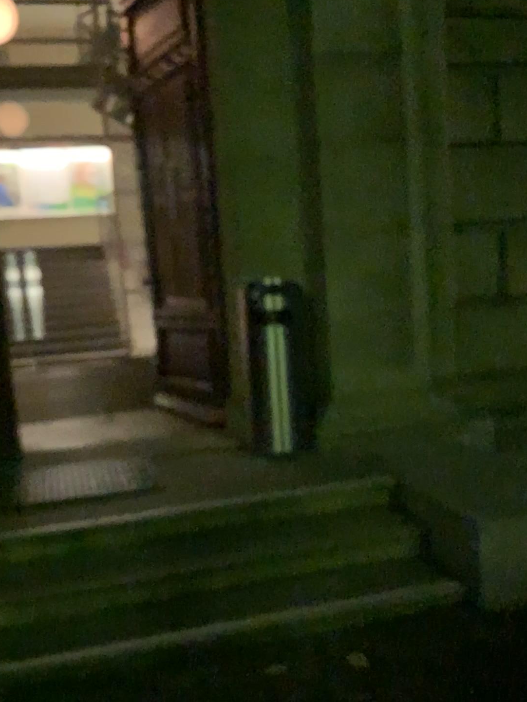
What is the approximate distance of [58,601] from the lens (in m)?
3.33

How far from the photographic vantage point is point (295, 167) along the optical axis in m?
4.96

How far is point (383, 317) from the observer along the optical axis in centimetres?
489

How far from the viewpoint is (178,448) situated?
471 cm

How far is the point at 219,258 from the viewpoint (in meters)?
4.95

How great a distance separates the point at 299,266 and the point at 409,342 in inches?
32.9

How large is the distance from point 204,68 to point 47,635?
332 centimetres

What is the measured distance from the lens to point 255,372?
15.1 ft

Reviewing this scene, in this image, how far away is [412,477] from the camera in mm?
3997

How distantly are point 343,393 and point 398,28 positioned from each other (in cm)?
219

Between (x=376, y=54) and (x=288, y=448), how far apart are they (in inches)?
93.3

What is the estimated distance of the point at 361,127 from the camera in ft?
15.5

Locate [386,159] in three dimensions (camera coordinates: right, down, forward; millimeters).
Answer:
(744, -1148, 4809)

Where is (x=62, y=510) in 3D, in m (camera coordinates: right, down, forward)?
(-0.99, 0.79, 3.88)

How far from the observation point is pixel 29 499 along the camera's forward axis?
158 inches

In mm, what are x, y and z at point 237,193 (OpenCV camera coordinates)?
(-159, -965, 4875)
